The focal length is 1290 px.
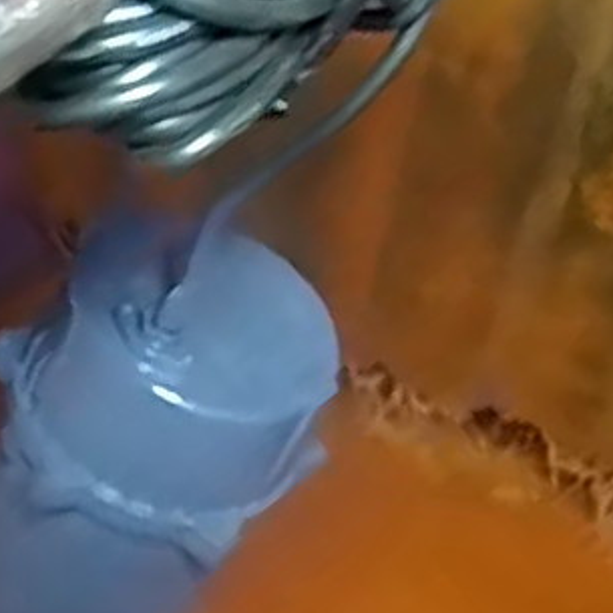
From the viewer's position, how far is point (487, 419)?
1826 millimetres

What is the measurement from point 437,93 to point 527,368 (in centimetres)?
33.7

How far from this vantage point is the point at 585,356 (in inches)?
56.17

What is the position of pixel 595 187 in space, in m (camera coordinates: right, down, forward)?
(0.291, -0.121, 1.339)

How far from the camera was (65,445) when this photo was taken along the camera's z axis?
0.593 metres

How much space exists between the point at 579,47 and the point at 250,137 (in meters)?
0.361

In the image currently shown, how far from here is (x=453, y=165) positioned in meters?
1.401

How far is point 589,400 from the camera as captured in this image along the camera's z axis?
145.6cm

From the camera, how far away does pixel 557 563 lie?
68.61 inches

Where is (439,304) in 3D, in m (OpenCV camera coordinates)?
(0.151, -0.003, 1.504)

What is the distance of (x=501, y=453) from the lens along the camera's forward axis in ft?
5.924

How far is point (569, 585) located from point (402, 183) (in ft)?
2.047

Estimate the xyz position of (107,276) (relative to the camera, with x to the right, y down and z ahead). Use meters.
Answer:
(-0.092, -0.014, 0.588)

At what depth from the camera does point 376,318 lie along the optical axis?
1.551m

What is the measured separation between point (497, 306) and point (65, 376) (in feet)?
3.067

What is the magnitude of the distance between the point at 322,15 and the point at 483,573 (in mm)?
1500

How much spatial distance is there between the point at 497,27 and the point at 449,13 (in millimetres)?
52

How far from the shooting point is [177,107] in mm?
344
